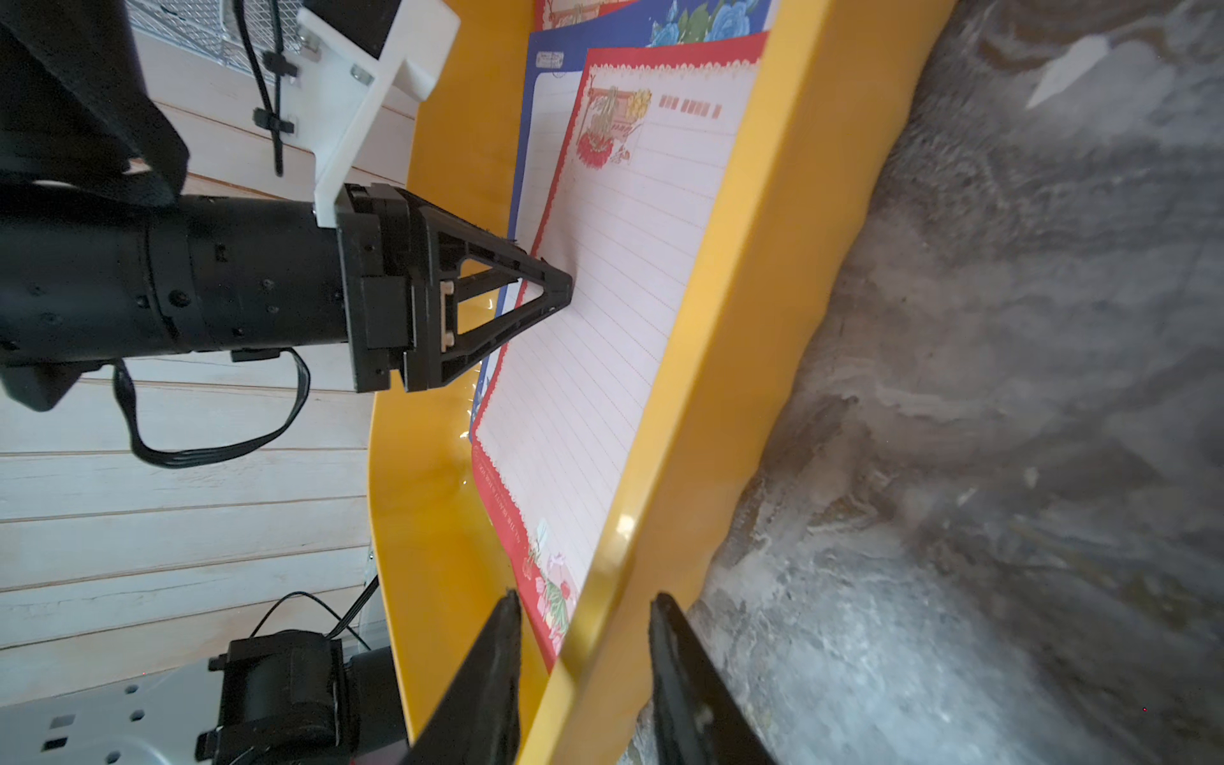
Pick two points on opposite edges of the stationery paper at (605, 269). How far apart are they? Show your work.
Actual size ≈ 23.8 cm
Edge pixels: (511, 558), (678, 45)
Size in the image = √((678 - 511)² + (558 - 45)²) = 539 px
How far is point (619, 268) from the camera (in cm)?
18.1
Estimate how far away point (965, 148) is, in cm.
10.0
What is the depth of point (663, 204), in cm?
16.1
